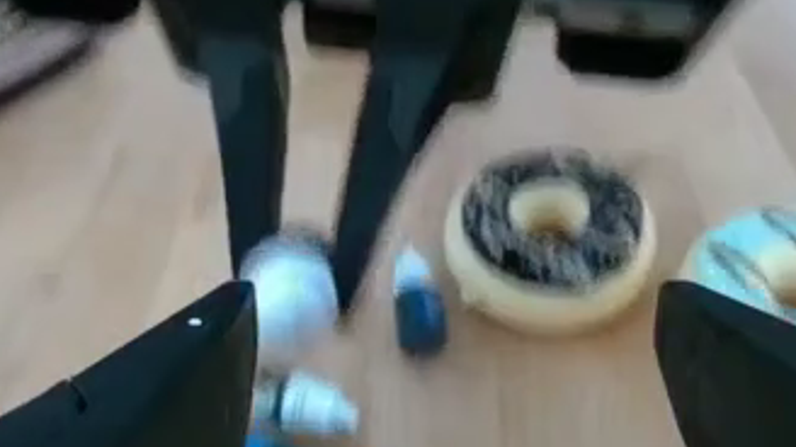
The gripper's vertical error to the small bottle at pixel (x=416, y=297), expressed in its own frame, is 9 centimetres down.
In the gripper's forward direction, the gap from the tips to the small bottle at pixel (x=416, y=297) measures 17 centimetres.
